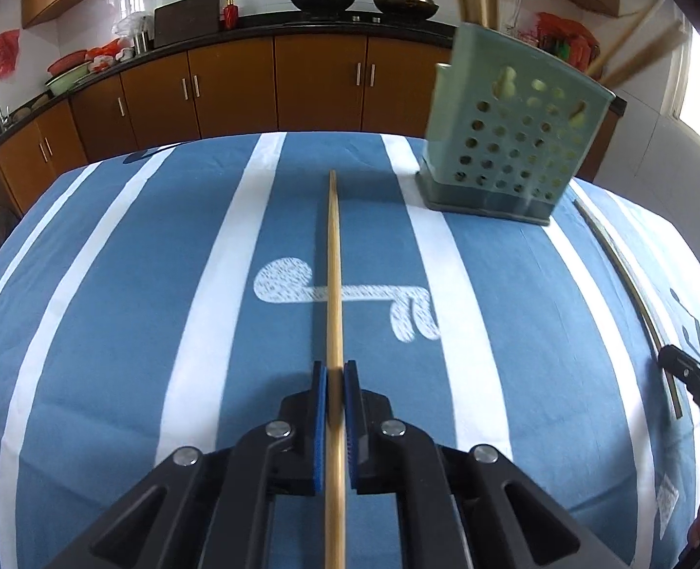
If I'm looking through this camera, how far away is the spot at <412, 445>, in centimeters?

It's roughly 7.0 centimeters from the lens.

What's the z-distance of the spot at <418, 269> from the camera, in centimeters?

Roughly 17.9 centimeters from the viewpoint.

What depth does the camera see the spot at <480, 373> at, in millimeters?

Roughly 136 millimeters.

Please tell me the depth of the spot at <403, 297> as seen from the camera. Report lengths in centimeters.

Depth: 16.4 centimeters.

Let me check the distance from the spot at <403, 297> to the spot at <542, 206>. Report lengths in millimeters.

Close to 171 millimeters.

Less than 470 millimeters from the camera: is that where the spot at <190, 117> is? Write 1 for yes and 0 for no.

0

